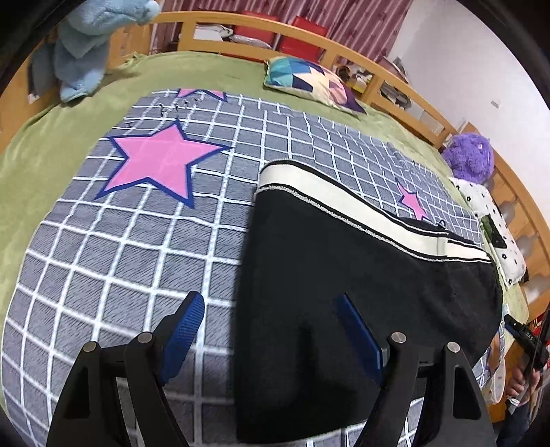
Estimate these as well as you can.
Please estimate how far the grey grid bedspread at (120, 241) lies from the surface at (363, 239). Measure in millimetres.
~244 millimeters

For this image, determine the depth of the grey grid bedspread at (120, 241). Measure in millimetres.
~159 millimeters

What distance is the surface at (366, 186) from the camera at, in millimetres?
~337 millimeters

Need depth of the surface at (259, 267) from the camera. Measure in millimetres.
~158 millimeters

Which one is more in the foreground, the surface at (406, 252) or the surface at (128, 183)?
The surface at (128, 183)

